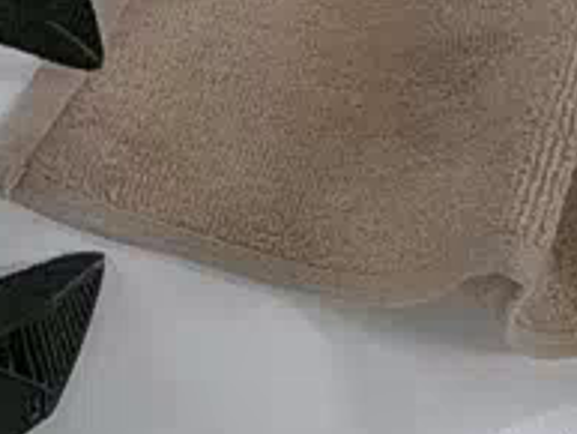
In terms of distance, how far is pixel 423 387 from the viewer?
8.16 inches

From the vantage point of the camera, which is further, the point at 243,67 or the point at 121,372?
the point at 243,67

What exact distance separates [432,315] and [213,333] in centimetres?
7.2

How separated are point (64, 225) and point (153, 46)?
69mm

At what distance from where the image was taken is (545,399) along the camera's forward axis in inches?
8.45

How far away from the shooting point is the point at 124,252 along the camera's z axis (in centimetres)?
20.4

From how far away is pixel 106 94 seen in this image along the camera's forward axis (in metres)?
0.21

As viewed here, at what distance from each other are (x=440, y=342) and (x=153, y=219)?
0.10 metres

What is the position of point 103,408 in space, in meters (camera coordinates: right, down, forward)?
(-0.051, 0.053, 0.188)

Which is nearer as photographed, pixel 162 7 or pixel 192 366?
pixel 192 366

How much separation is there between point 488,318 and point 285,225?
0.254ft

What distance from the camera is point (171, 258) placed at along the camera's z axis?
206 millimetres

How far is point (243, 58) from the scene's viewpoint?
22.6 centimetres

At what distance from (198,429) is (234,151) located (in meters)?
0.09

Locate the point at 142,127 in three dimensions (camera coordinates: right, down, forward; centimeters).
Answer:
(-4.7, -3.0, 21.3)

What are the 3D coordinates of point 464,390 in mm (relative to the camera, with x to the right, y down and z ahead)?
(57, 56, 210)

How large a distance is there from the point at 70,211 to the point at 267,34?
91 millimetres

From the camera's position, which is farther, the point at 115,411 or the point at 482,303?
the point at 482,303

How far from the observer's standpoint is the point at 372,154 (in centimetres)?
20.9

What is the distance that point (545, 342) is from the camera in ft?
0.67

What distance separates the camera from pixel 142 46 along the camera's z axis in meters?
0.22
